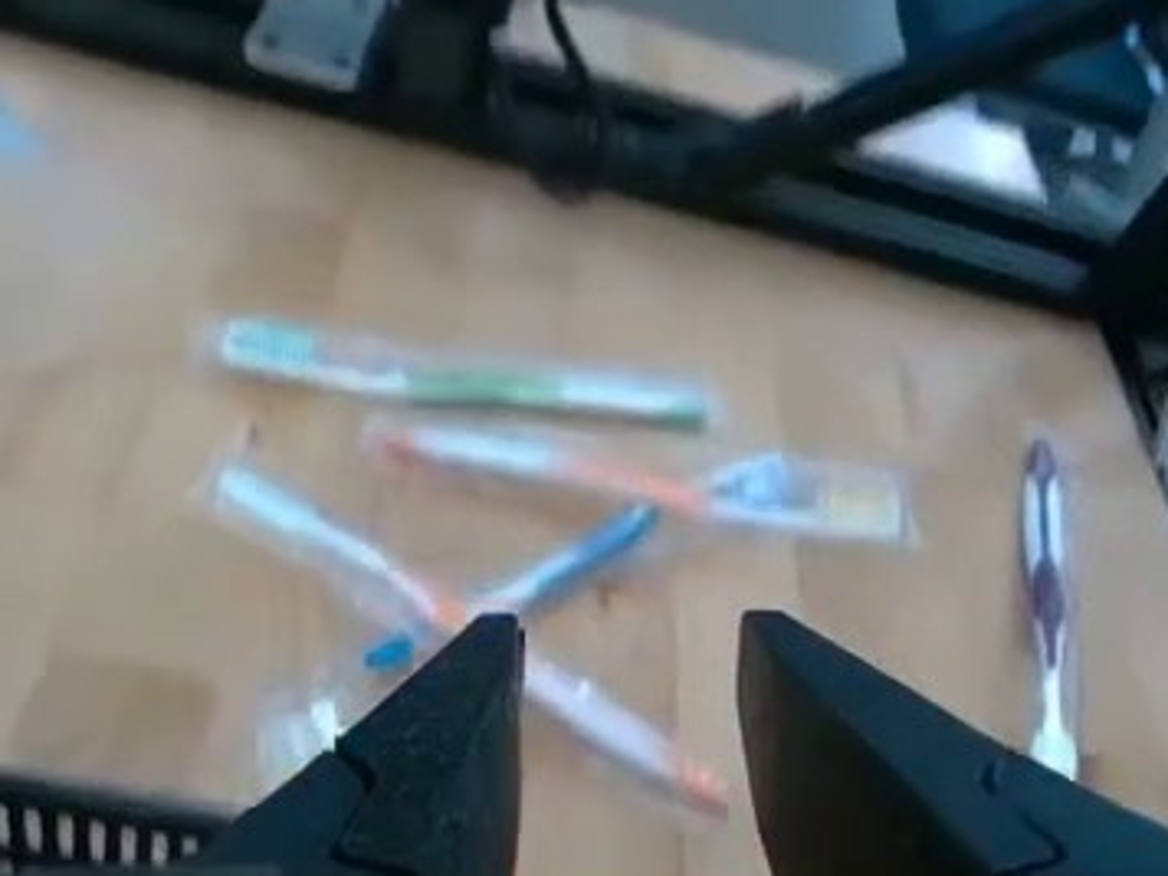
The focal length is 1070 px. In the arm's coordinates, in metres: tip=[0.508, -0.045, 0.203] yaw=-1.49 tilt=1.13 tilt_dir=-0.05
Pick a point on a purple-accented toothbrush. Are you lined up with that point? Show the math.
Purple-accented toothbrush: pixel (1048, 569)
Going straight down, the gripper lands: below the image
Gap right in the image: about 0.243 m
Gap up in the image: about 0.192 m
Image right, in the arm's axes = (cos(yaw), sin(yaw)) = (cos(-1.49), sin(-1.49)) = (0.081, -0.997)
Image up, in the arm's axes = (-sin(yaw), cos(yaw)) = (0.997, 0.081)
Move = gap right * image right + gap up * image up = 0.243 * (0.081, -0.997) + 0.192 * (0.997, 0.081) = (0.211, -0.227) m
Target = tip + move = (0.508, -0.045) + (0.211, -0.227) = (0.719, -0.272) m
Length of the move = sqrt(0.211^2 + (-0.227)^2) = 0.310 m
Lined up (within 0.02 m)? 0.310 >= 0.02, so no
